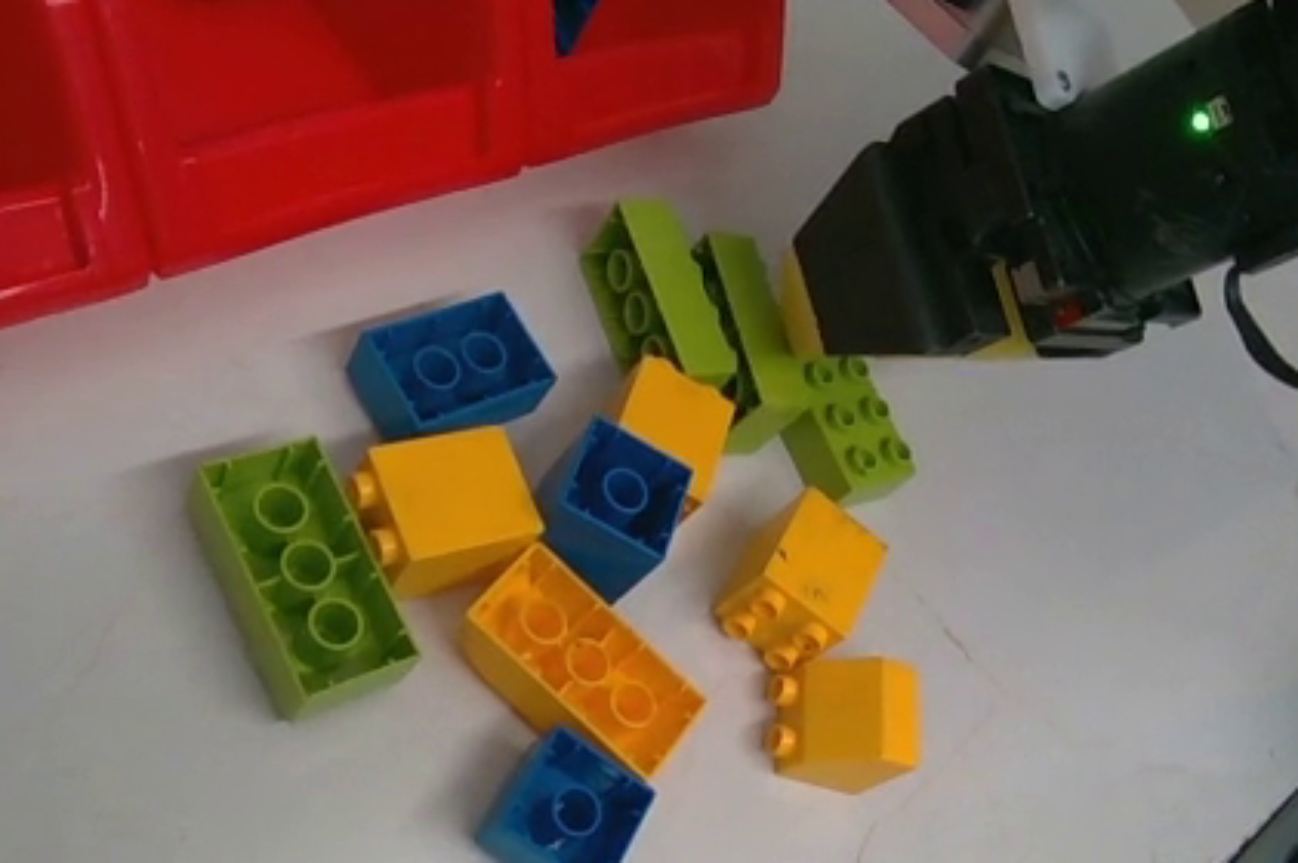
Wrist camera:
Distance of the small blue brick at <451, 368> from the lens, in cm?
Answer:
Around 33 cm
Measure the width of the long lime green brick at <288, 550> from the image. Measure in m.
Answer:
Around 0.04 m
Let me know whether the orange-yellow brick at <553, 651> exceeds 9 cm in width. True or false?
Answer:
False
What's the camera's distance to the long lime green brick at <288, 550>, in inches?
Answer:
Around 11 in
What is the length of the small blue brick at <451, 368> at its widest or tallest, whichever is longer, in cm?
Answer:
Around 5 cm
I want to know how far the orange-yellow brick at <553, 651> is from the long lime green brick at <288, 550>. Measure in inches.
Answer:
Around 3 in
